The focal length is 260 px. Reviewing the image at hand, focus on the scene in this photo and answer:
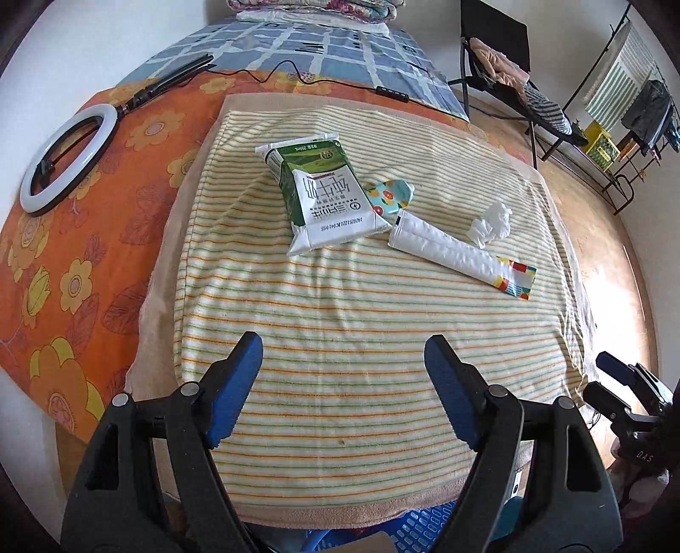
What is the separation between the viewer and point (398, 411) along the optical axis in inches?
7.64

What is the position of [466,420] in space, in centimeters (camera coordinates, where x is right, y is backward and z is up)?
(3.9, -6.6, -4.8)

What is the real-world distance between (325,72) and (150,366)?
2.074 ft

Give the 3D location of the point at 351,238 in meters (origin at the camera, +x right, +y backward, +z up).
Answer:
(0.009, -0.222, 0.025)

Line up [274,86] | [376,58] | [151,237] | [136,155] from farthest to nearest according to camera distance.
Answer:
1. [376,58]
2. [274,86]
3. [136,155]
4. [151,237]

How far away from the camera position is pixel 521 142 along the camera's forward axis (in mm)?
1259

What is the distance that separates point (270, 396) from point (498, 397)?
16.3cm

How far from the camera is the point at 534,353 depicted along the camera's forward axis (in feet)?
0.801

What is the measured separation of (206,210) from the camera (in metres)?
0.230

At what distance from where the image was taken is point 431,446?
0.184m

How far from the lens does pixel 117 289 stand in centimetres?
18.9

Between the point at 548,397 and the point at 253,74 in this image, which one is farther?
the point at 253,74

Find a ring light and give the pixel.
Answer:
(68, 158)

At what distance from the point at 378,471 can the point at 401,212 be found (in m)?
0.241

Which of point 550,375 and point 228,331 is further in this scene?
point 550,375

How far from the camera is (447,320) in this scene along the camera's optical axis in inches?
9.26

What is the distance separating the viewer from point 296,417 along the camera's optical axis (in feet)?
0.579

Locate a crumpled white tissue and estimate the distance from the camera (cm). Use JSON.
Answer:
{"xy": [491, 223], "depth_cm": 26.7}

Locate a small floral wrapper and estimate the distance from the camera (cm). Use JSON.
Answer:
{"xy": [389, 196], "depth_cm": 27.3}

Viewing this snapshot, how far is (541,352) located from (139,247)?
480 millimetres

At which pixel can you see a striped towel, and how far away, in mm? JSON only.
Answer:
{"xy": [340, 306], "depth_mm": 219}
